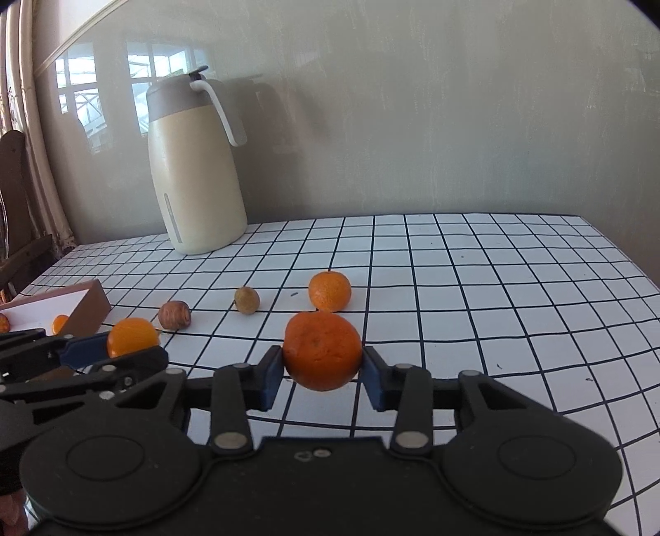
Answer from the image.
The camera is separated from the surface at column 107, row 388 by 11.3 cm.
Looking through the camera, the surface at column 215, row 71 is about 41.6 cm away.
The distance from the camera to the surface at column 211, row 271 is 39.0 cm.
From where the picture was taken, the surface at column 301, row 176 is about 49.4 cm away.
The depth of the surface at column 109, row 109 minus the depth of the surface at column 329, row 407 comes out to 27.5 cm.
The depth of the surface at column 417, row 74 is 37.3 cm.
